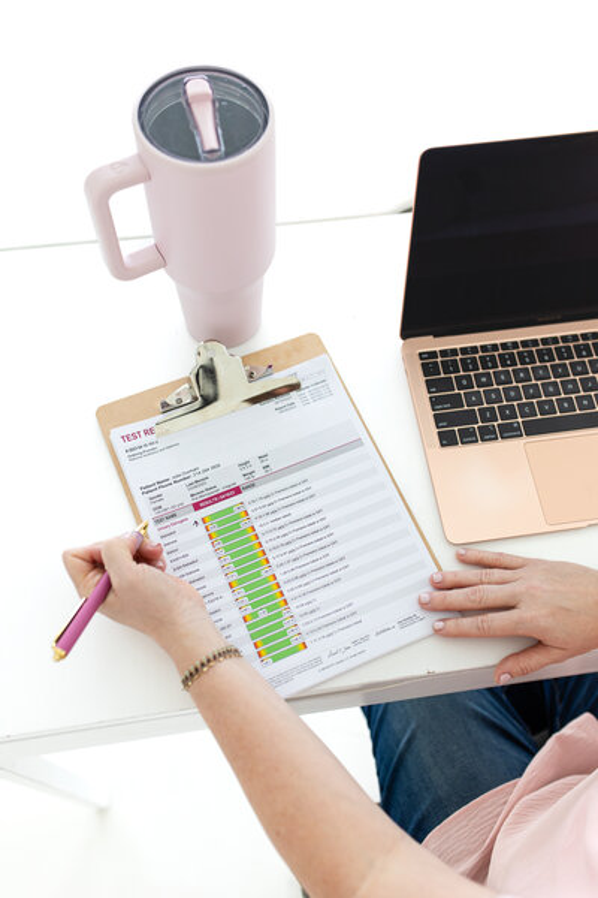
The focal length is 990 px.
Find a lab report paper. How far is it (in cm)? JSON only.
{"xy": [287, 530], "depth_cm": 88.2}
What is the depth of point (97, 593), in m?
0.804
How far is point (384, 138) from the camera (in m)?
1.183
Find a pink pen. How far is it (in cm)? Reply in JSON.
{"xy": [88, 608], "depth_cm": 79.2}
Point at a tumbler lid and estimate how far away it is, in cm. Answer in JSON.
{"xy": [204, 114], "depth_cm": 79.1}
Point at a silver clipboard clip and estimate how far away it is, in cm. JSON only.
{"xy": [219, 389], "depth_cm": 93.2}
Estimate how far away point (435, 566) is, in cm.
87.0
